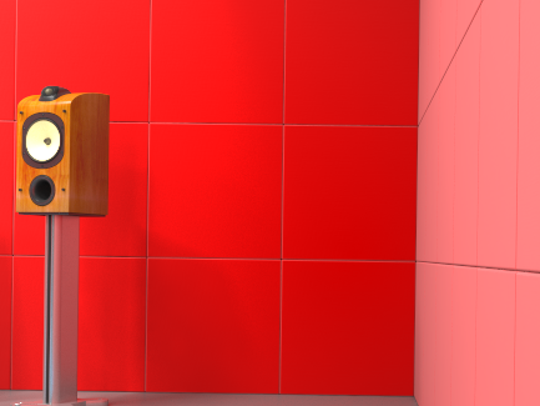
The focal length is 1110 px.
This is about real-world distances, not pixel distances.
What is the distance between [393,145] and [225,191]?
0.65m

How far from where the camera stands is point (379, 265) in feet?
13.4

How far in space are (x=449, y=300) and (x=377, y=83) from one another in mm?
1612

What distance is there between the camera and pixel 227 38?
4.16 metres

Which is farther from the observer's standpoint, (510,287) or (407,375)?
(407,375)

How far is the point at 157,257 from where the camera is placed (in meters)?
4.14

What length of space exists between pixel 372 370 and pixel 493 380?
89.7 inches

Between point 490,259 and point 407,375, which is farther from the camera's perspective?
point 407,375

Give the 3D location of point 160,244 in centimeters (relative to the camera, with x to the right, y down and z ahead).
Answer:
(-41, 15, 414)

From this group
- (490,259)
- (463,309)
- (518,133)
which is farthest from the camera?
(463,309)

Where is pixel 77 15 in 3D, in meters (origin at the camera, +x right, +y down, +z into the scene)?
(-0.71, -0.69, 4.20)

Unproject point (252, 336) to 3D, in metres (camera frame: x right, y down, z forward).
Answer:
(-0.06, 0.50, 4.10)

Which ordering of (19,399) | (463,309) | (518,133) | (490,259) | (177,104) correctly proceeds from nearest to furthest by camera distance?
(518,133) < (490,259) < (463,309) < (19,399) < (177,104)

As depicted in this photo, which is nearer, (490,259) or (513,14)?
(513,14)

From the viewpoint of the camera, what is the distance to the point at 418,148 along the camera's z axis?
159 inches

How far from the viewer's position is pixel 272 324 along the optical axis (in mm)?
4092

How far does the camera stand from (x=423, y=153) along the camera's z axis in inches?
147

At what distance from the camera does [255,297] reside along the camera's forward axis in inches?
161

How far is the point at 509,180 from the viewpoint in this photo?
1661 millimetres

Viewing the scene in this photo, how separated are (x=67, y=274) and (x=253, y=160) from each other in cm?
84

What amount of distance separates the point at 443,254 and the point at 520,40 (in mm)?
1325

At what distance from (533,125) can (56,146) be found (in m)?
2.40

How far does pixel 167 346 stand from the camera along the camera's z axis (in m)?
4.12
